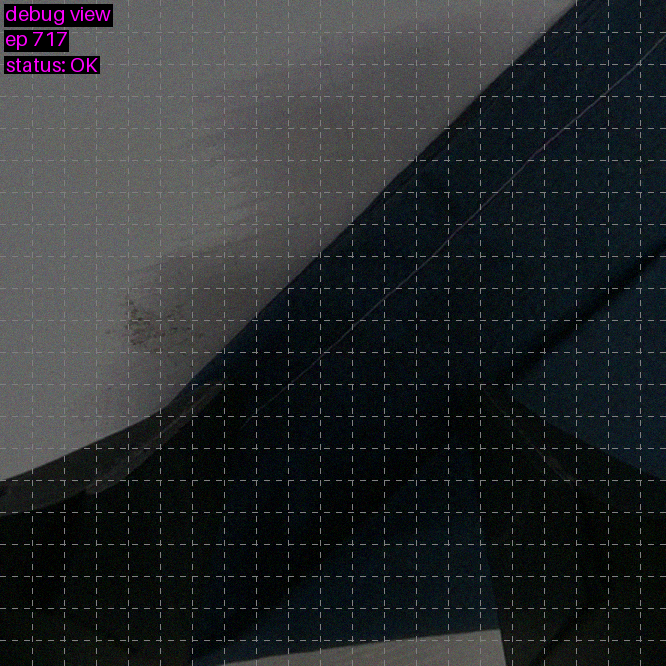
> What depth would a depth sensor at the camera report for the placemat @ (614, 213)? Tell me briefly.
From the lens, the placemat @ (614, 213) is about 15.1 cm away.
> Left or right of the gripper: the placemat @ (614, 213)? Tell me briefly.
For alignment with the placemat @ (614, 213), the direction of travel is right.
